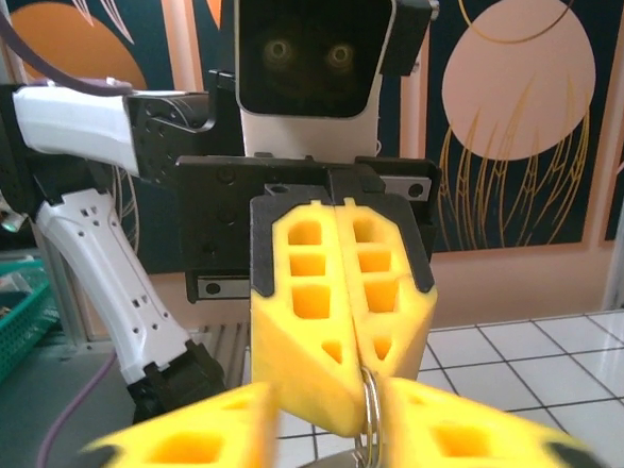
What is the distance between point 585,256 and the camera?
0.78m

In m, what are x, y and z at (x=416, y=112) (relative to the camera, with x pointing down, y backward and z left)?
(-0.197, -0.681, -0.169)

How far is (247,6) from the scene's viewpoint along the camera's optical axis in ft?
0.38

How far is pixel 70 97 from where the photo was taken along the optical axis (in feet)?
1.10

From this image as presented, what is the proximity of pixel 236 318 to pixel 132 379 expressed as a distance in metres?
0.37

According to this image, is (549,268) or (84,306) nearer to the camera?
(84,306)

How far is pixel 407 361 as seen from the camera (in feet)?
0.33

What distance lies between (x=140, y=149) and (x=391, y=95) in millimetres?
489

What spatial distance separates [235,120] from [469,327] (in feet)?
2.02

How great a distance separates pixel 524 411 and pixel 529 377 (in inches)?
2.99

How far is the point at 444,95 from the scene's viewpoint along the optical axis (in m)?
0.68

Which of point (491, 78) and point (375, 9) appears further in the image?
point (491, 78)

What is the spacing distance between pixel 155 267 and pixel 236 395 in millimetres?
696

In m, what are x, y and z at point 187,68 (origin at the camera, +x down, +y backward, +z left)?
(-0.248, -0.639, 0.186)

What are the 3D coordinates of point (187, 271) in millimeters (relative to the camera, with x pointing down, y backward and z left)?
(15, -165, 49)

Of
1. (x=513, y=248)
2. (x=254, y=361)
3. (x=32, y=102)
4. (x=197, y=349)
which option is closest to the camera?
(x=254, y=361)

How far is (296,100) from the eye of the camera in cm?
13.9

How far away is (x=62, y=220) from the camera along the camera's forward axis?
40.7cm

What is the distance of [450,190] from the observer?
0.73 m

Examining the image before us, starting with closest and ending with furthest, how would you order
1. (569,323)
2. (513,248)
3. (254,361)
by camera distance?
(254,361)
(569,323)
(513,248)

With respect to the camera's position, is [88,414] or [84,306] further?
[84,306]

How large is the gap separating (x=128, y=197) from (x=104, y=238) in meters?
0.29

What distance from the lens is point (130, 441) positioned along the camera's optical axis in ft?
0.21
